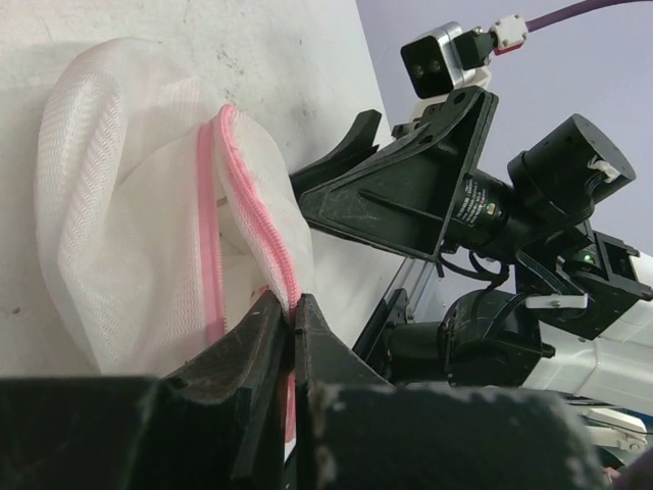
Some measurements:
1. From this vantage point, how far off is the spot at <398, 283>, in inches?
22.2 in
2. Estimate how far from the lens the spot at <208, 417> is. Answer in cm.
4.2 cm
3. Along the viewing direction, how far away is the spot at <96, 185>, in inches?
5.8 in
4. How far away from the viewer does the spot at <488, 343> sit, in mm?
390 mm
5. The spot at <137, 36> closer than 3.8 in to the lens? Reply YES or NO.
NO
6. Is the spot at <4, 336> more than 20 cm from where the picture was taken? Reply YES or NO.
NO
